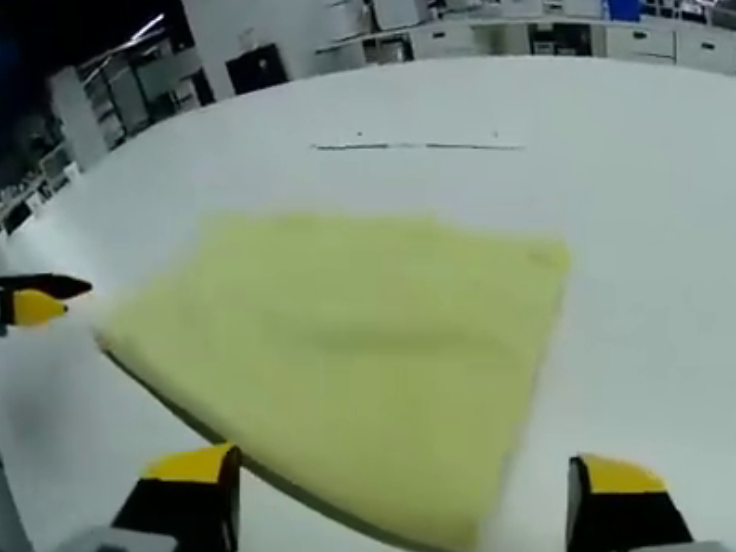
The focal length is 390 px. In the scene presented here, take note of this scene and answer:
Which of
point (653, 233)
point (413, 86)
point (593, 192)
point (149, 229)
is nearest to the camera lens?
point (653, 233)

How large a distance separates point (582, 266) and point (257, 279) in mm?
251

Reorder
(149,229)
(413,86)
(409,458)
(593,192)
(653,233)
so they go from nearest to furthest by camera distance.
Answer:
(409,458) < (653,233) < (593,192) < (149,229) < (413,86)

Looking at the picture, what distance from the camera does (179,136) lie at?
41.75 inches

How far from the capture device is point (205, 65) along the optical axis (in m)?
2.80

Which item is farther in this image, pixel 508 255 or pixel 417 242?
pixel 417 242

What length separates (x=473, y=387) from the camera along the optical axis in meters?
0.19

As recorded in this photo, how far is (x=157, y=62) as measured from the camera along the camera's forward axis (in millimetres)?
4676

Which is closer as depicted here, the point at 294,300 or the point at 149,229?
the point at 294,300

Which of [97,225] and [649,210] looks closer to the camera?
[649,210]

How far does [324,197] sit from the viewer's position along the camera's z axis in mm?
414

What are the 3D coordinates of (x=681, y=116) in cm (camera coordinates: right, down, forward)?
(44.8, -23.4, 39.6)

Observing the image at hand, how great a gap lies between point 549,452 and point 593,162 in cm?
31.2

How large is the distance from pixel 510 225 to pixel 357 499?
229mm

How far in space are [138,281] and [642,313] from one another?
18.42 inches

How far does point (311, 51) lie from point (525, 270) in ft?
9.76

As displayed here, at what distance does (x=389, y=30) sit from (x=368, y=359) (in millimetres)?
2495

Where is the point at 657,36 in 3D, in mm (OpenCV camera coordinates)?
(1472, -1258, 1326)

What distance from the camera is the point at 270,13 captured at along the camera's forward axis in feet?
7.58

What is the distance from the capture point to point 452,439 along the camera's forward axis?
6.89 inches

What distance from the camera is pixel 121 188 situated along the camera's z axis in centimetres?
78.6

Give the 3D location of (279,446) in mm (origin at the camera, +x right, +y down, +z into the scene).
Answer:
(-49, 92, 195)

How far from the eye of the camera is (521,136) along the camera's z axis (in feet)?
1.39
